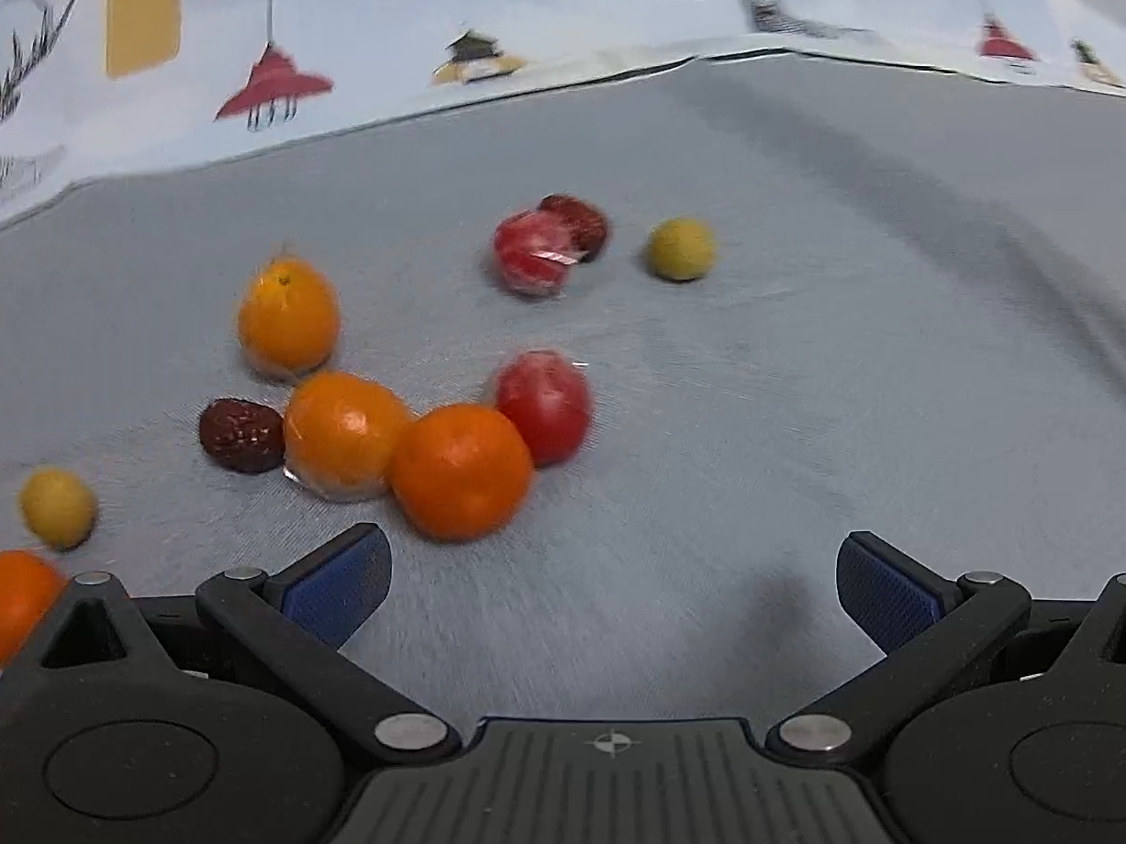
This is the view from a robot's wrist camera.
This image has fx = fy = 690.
Q: How far should the jaws open to grab the wrapped red fruit?
A: 32 mm
Q: Straight-line distance, the dark date near (x=241, y=434) to the grey sheet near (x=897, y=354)?
A: 225 mm
Q: Please tell me whether the dark date or the wrapped red fruit is farther from the camera.
A: The wrapped red fruit
